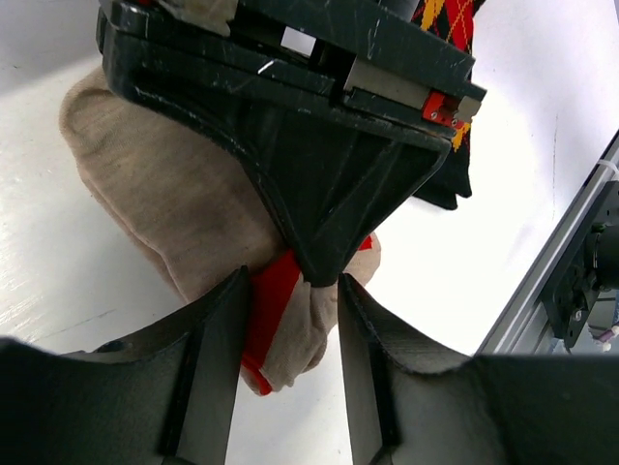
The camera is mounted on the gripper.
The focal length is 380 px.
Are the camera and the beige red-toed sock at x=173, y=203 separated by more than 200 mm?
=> no
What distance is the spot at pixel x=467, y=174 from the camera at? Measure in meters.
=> It's about 0.250 m away.
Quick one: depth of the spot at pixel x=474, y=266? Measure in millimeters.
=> Depth: 277 mm.
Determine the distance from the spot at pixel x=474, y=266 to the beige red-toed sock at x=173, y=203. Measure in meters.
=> Somewhere around 0.221 m.
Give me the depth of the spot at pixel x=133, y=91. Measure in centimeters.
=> 7.1 cm, roughly.
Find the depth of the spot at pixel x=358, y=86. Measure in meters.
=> Depth: 0.094 m.
